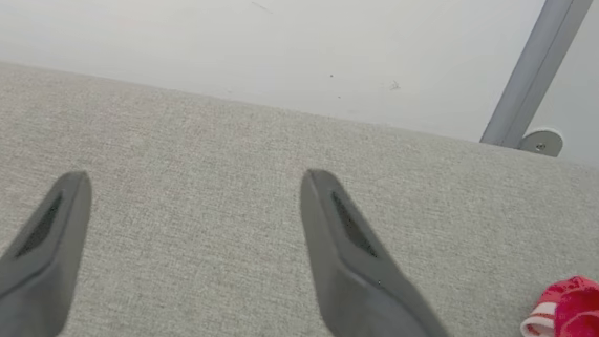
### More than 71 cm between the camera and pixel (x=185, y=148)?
no

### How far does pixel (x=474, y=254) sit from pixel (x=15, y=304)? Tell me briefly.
The distance separating pixel (x=15, y=304) and pixel (x=474, y=254) is roughly 28.2 cm.

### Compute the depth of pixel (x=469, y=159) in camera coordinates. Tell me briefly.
The camera sees pixel (x=469, y=159) at a depth of 40.6 cm.

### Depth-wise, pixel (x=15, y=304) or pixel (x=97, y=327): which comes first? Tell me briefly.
Comparing pixel (x=15, y=304) with pixel (x=97, y=327), the nearer to the camera is pixel (x=15, y=304).

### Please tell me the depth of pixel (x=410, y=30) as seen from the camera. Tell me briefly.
The estimated depth of pixel (x=410, y=30) from the camera is 53.5 cm.

